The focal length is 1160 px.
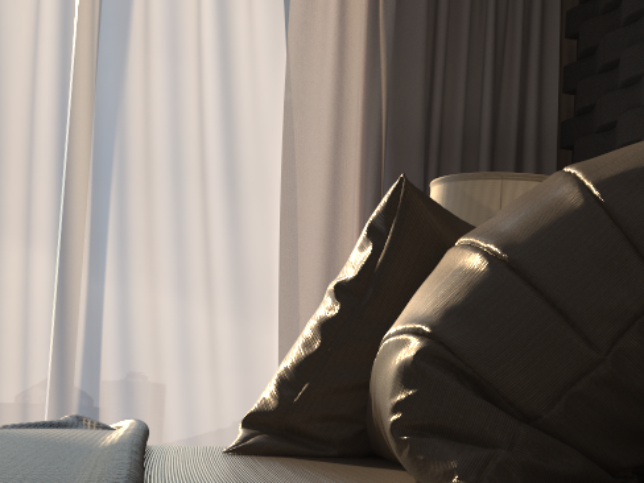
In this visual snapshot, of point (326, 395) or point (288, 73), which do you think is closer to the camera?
point (326, 395)

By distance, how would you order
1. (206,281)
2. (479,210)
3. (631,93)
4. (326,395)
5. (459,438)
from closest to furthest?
(459,438) < (326,395) < (479,210) < (631,93) < (206,281)

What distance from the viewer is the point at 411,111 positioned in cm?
400

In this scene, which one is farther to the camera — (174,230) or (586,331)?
(174,230)

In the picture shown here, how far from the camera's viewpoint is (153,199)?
379cm

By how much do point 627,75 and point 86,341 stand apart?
1811 millimetres

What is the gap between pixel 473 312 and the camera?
1156 mm

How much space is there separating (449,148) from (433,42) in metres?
0.38

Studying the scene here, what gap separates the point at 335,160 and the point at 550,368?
285 centimetres

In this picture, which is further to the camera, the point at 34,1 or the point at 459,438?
the point at 34,1

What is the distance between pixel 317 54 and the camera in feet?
12.9

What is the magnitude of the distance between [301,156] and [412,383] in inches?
110

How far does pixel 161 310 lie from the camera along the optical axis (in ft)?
12.4

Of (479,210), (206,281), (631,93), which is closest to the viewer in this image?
(479,210)

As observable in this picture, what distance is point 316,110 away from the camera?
393cm

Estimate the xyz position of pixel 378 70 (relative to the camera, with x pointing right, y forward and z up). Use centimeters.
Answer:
(19, 396, 57)

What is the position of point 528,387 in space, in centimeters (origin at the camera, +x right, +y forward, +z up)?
(20, 111, -14)

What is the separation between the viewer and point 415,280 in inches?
60.2

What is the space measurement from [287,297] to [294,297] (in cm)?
3

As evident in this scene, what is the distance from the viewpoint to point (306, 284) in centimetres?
387

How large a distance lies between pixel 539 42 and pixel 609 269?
318cm

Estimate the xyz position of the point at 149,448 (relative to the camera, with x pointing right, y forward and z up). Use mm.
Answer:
(-244, 1718, -298)

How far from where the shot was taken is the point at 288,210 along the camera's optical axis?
3880mm
